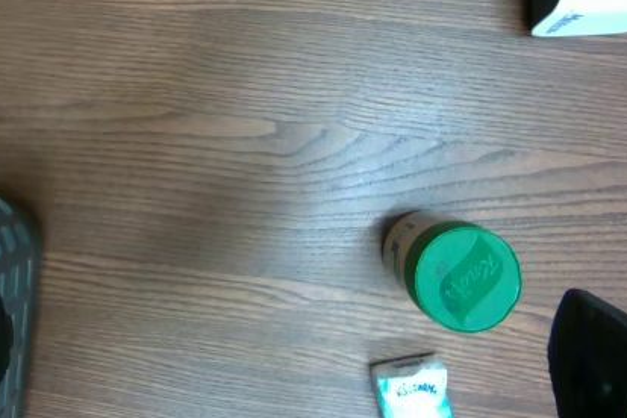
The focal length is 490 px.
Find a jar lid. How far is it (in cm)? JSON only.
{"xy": [468, 267], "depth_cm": 29.7}
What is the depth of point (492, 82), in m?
0.38
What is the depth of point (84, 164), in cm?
39.3
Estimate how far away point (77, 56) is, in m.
0.40
